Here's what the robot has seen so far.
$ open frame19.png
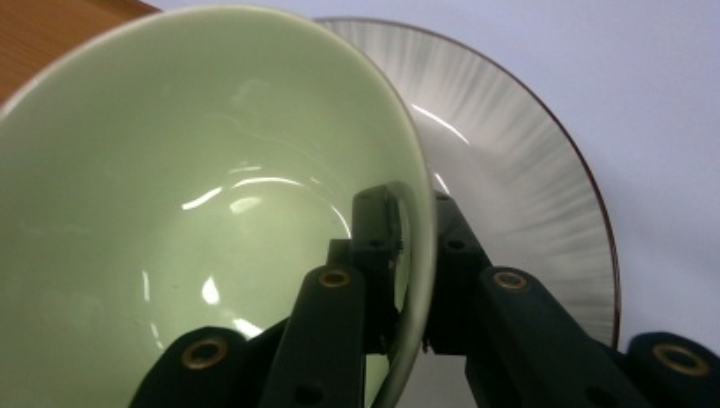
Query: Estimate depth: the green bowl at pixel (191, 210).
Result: 141 mm
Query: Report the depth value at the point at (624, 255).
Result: 137 mm
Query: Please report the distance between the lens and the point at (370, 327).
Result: 74 mm
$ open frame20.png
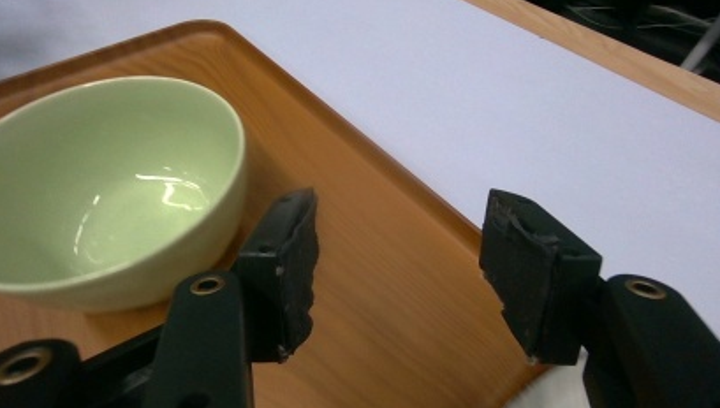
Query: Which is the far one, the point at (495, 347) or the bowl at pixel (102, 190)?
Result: the bowl at pixel (102, 190)
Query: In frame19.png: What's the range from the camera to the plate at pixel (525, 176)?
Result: 133 mm
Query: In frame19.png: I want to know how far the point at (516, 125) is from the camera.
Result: 133 mm
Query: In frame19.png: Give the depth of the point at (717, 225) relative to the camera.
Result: 136 mm
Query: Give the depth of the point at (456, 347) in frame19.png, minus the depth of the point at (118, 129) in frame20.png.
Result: -134 mm
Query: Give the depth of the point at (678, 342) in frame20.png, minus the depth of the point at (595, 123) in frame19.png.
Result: -100 mm
